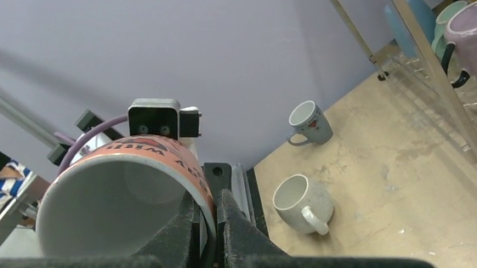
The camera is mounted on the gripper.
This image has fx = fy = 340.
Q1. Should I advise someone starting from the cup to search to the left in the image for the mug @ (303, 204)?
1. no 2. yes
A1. 1.

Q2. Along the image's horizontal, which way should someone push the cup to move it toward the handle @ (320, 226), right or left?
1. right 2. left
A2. 1.

